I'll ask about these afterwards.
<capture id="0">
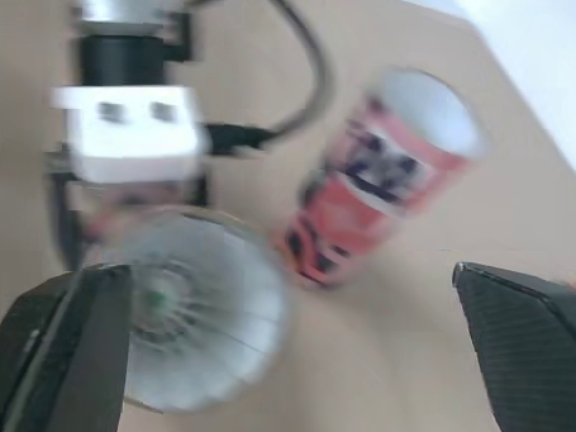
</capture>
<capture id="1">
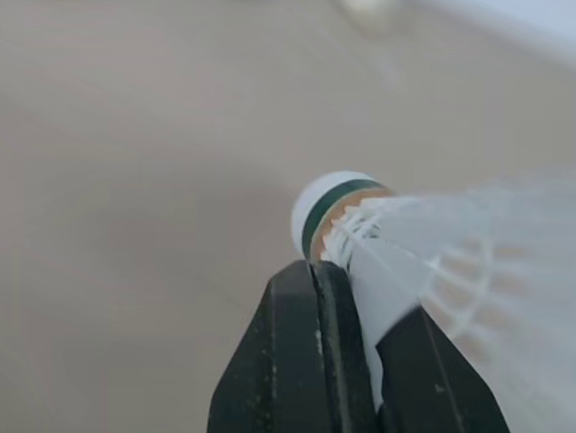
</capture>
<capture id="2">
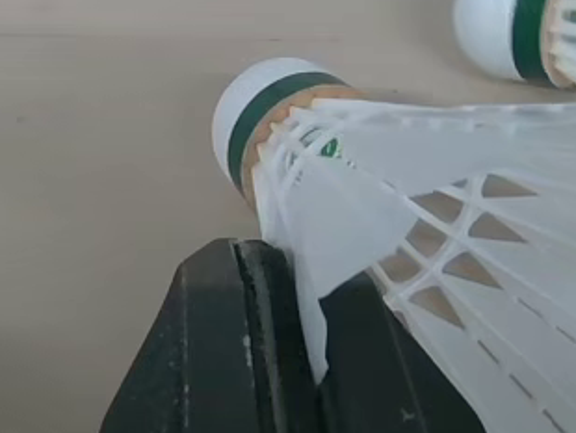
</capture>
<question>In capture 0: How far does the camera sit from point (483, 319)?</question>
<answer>9.7 cm.</answer>
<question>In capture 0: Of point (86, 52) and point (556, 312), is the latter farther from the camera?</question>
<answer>No.</answer>
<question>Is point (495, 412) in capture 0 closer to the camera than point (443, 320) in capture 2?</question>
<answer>Yes.</answer>
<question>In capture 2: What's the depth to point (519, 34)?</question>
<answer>15.2 cm.</answer>
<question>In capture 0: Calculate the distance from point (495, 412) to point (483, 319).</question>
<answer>1.7 cm.</answer>
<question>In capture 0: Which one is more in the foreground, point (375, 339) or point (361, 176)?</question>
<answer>Point (361, 176).</answer>
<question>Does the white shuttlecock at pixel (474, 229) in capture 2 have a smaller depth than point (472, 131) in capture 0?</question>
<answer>Yes.</answer>
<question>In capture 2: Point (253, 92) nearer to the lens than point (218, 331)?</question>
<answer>No.</answer>
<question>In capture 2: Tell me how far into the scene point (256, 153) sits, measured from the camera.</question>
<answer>11.4 cm.</answer>
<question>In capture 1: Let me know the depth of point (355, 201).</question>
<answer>10.9 cm.</answer>
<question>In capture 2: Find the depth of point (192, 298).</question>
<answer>7.1 cm.</answer>
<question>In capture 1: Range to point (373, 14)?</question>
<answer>43.2 cm.</answer>
